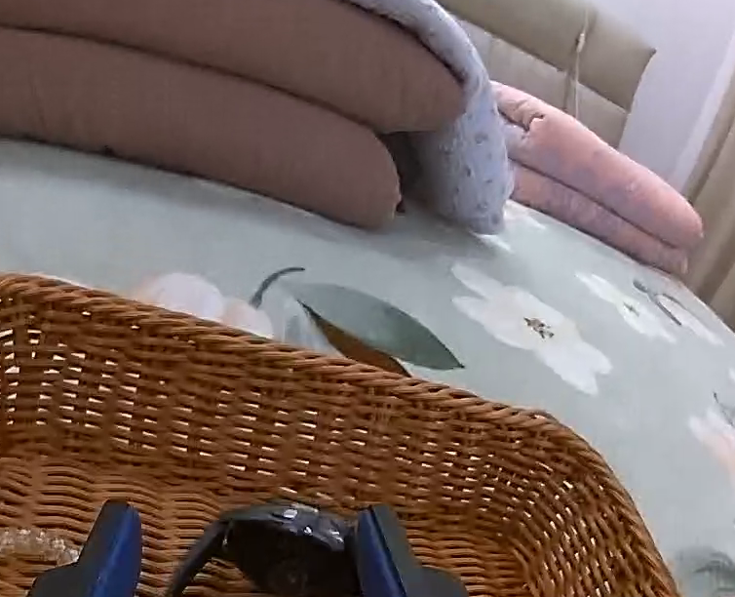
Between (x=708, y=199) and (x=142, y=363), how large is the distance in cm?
235.2

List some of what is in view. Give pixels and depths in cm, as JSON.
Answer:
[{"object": "wicker basket", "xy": [92, 396], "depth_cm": 20.6}]

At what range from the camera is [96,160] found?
1.651 feet

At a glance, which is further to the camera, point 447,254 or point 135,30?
point 447,254

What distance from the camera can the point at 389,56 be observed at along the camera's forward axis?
580mm

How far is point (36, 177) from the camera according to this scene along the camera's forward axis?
0.427m

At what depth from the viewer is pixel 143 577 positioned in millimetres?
173

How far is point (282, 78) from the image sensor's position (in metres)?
0.554

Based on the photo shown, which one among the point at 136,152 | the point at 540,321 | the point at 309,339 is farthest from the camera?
the point at 540,321

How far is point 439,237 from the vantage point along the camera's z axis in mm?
729

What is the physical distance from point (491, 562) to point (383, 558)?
0.594 ft

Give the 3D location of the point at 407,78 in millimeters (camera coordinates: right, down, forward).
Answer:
(48, -227, 597)

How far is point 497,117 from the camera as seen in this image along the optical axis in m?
0.688

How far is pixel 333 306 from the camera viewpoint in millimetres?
435

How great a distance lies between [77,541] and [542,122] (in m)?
1.253

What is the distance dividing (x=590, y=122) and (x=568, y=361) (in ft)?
5.139

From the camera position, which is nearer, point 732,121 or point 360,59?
point 360,59

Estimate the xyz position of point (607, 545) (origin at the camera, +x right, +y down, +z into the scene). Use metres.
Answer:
(0.110, 0.103, 0.235)
